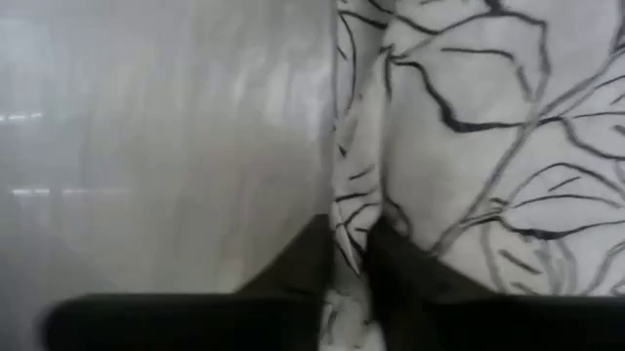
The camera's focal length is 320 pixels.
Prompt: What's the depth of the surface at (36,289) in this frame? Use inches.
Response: 3.8 in

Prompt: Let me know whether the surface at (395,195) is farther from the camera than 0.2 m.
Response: no

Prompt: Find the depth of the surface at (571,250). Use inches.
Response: 4.2 in

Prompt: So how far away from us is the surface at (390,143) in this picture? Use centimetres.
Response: 10.2 cm

